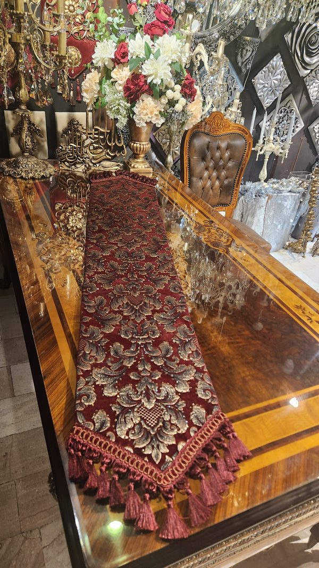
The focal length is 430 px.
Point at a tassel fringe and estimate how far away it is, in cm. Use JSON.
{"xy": [149, 487], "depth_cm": 85.5}
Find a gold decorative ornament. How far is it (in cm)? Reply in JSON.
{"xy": [91, 144], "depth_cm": 254.0}
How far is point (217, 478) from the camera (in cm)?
90.2
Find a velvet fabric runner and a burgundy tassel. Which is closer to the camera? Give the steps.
Velvet fabric runner: at (143, 371), depth ≈ 107.2 cm
Burgundy tassel: at (132, 504), depth ≈ 83.4 cm
Comparison: 83.4 < 107.2
Answer: burgundy tassel
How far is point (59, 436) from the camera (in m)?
0.965
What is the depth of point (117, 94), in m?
2.231
